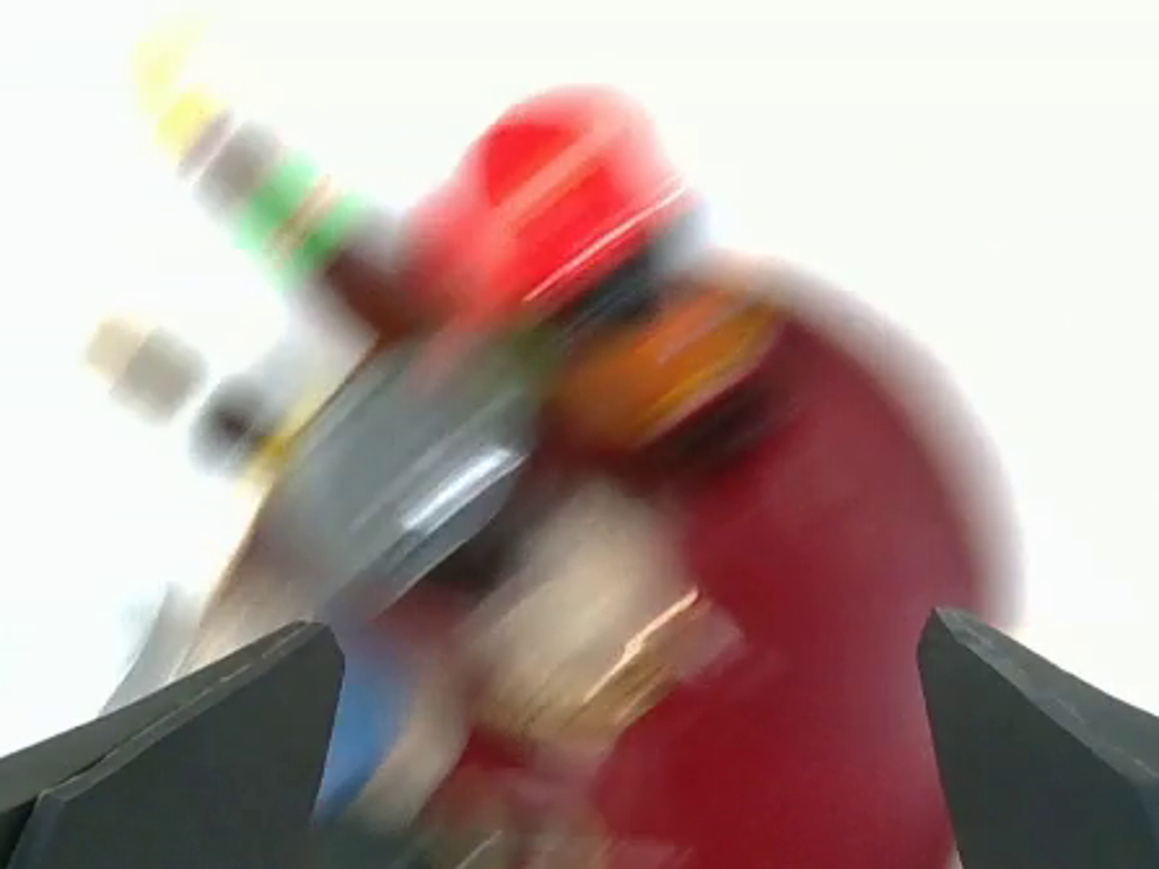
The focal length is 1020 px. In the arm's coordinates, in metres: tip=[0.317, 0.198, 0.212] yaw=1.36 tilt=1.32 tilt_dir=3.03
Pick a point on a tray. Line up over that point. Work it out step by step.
Tray: pixel (815, 782)
Spot straight below the gripper: (868, 810)
Gap right in the picture ≈ -0.015 m
Gap up in the picture ≈ 0.010 m
Picture right, in the arm's axes = (cos(yaw), sin(yaw)) = (cos(1.36), sin(1.36)) = (0.209, 0.978)
Picture up, in the arm's axes = (-sin(yaw), cos(yaw)) = (-0.978, 0.209)
Move = gap right * picture right + gap up * picture up = -0.015 * (0.209, 0.978) + 0.010 * (-0.978, 0.209) = (-0.013, -0.013) m
Target = tip + move = (0.317, 0.198) + (-0.013, -0.013) = (0.304, 0.185) m
Length of the move = sqrt((-0.013)^2 + (-0.013)^2) = 0.018 m
Already lined up (within 0.02 m)? 0.018 < 0.02, so yes
